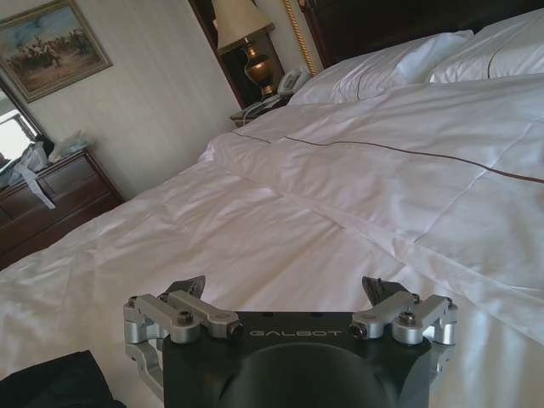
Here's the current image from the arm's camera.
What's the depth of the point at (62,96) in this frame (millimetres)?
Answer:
Roughly 2990 mm.
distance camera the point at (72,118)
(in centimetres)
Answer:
I'd say 305.9 cm.
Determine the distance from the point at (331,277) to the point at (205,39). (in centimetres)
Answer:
Roughly 353.7 cm.
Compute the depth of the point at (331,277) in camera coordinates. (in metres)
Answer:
Around 0.514 m.
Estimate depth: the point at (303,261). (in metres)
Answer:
0.579 m or so.
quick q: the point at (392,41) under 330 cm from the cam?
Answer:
Yes.
